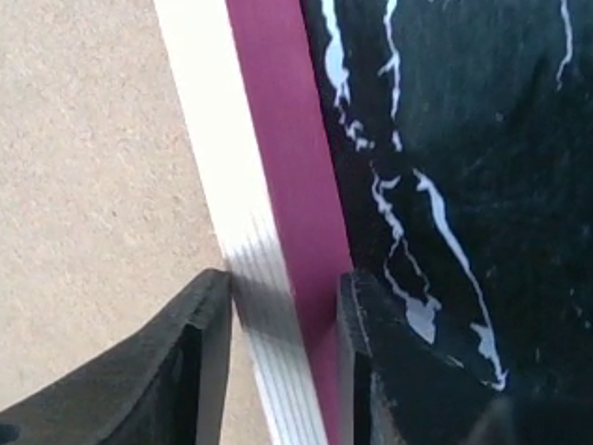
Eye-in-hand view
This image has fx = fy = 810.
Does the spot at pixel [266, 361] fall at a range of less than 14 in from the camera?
Yes
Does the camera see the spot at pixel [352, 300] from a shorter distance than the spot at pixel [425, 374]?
No
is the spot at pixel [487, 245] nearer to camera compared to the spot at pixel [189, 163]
Yes
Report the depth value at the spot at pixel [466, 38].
4.8 in
